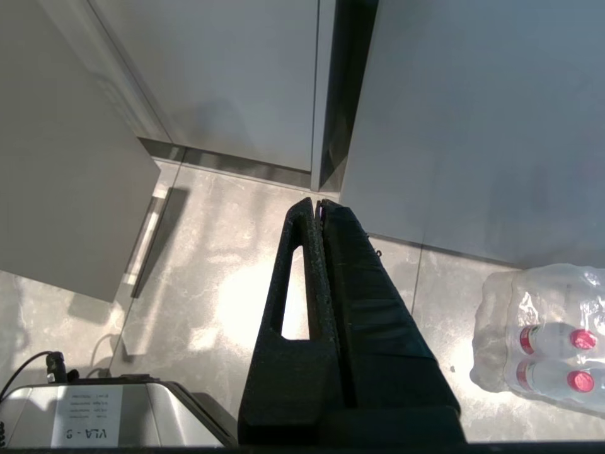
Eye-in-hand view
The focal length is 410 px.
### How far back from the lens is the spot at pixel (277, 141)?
28.4 in

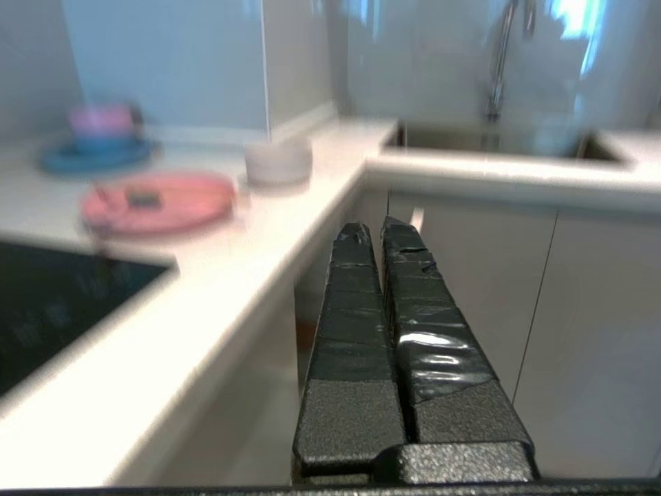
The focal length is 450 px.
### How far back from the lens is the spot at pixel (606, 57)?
46.8 in

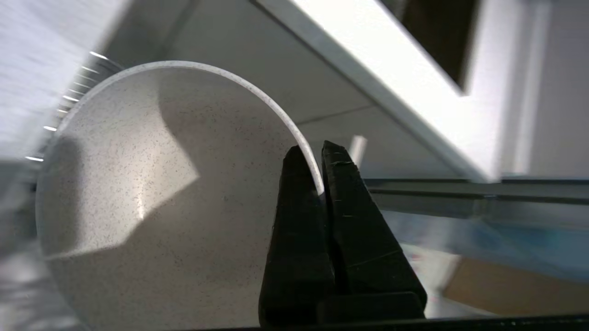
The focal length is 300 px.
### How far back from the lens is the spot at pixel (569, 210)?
21.0 in

